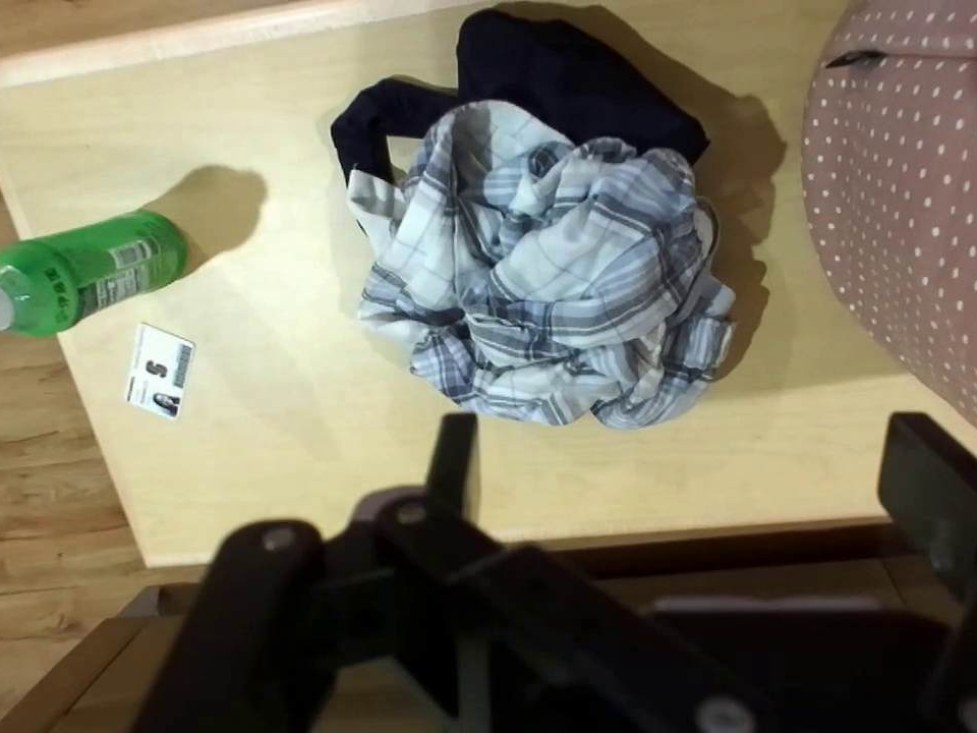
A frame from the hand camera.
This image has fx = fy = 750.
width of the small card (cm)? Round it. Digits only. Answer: 5
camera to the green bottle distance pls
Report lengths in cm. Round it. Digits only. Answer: 54
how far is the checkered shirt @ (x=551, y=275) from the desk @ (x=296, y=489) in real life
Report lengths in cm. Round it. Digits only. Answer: 38
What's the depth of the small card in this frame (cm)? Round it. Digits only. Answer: 70
